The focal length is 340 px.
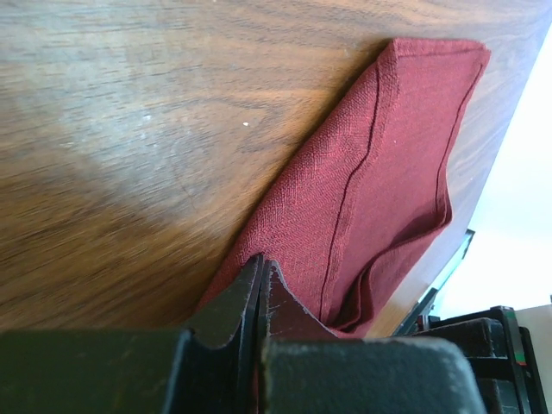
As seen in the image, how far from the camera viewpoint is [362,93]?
15.0 cm

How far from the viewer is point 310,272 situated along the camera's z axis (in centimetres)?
18.8

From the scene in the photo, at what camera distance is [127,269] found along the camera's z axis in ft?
0.341

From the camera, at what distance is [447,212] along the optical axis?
1.170 ft

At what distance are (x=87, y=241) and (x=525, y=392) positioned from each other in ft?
0.719

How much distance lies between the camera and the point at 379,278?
0.940 ft

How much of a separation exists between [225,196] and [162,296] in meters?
0.042

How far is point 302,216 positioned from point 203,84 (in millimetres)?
78

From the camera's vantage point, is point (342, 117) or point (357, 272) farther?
point (357, 272)

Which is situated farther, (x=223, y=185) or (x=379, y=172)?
(x=379, y=172)

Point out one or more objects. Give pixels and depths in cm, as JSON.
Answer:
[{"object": "folded cloth", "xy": [379, 172], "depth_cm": 20.5}]

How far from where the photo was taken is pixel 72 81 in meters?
0.073

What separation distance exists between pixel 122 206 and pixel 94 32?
0.144 ft

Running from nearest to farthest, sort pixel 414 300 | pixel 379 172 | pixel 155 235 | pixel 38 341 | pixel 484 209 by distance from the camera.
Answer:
pixel 38 341 < pixel 155 235 < pixel 379 172 < pixel 414 300 < pixel 484 209

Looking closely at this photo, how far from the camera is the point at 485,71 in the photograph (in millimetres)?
307

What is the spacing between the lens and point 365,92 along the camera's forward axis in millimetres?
151

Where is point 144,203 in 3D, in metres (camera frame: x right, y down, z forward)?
(-0.041, -0.002, 0.099)

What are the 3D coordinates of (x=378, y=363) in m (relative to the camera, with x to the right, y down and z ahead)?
(0.009, 0.015, 0.032)
